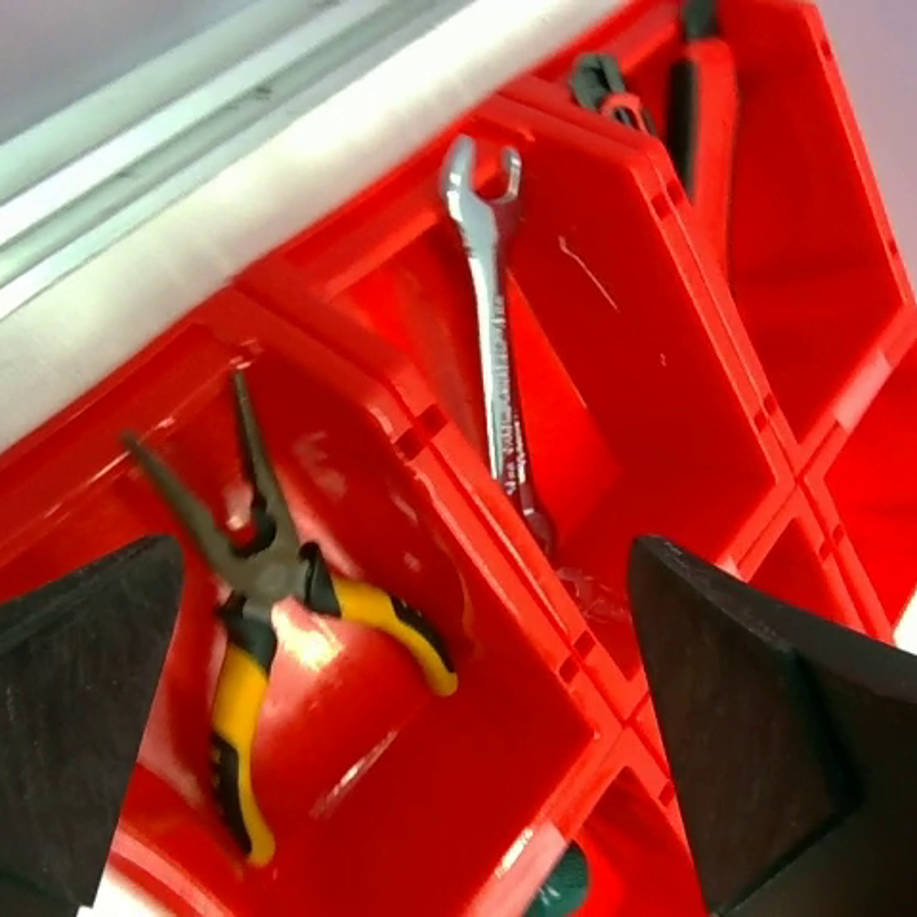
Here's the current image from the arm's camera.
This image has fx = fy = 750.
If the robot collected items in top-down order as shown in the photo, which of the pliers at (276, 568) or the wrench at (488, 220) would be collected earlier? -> the wrench
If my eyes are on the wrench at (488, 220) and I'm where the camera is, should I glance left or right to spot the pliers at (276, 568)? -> left
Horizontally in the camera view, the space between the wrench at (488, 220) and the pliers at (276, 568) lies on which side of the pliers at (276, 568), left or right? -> right
